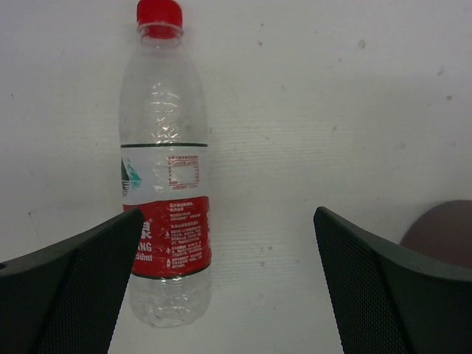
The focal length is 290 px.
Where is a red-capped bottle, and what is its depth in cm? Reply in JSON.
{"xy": [163, 110], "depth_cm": 19.2}
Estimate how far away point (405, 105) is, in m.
0.279
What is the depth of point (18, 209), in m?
0.227
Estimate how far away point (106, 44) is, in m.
0.229
